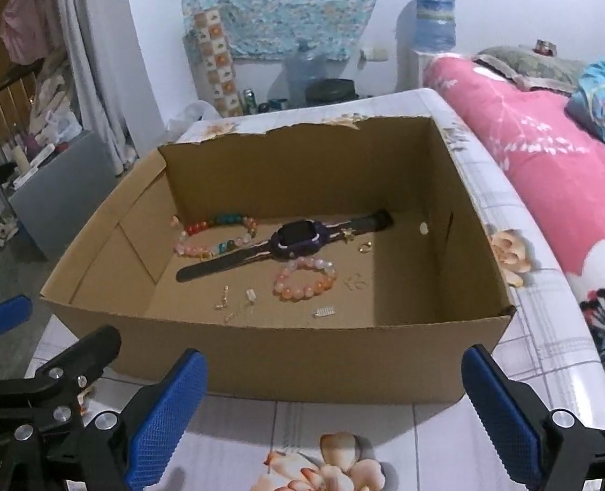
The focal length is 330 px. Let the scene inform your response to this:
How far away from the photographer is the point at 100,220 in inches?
10.01

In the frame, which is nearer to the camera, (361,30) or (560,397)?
(560,397)

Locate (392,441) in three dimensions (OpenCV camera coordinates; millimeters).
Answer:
(57, 129, 183)

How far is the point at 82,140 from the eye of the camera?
128.9 cm

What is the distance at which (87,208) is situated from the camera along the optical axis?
1425mm

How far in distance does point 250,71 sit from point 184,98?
46.6cm

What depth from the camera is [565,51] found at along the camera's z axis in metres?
1.311

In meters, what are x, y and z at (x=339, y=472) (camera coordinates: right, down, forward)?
(0.021, 0.145, 0.174)

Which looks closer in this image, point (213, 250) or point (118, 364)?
point (118, 364)

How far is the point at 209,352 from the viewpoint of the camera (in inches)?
6.72

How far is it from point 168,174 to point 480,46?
1997mm

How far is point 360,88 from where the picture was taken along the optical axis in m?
1.937

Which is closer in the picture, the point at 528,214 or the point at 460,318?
the point at 460,318

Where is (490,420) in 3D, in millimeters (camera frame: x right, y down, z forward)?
(52, 49, 72)

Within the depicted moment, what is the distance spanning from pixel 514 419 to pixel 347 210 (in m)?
0.303

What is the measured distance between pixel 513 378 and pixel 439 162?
0.583ft

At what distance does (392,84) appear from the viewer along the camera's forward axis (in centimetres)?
188.8

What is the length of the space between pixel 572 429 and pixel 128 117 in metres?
2.128

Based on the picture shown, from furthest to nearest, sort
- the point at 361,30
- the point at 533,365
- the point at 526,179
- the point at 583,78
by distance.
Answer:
1. the point at 361,30
2. the point at 583,78
3. the point at 526,179
4. the point at 533,365

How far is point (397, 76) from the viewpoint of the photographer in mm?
1842

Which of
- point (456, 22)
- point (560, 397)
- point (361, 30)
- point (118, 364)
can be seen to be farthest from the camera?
point (361, 30)

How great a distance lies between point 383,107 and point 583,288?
50.3 centimetres

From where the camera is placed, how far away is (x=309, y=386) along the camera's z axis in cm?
18.7
